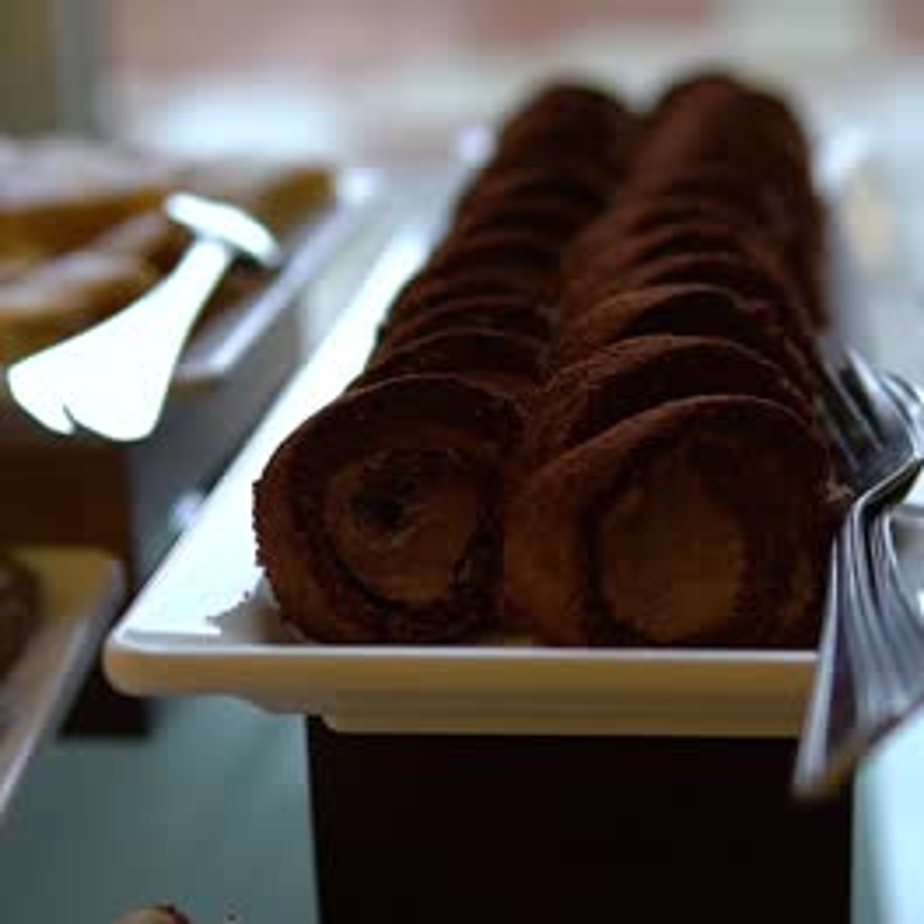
Estimate depth: the white plate at <533, 680>. Measure in m. 0.760
Estimate the camera's range to the metal serving tongs at <869, 582>. Measure in m. 0.766
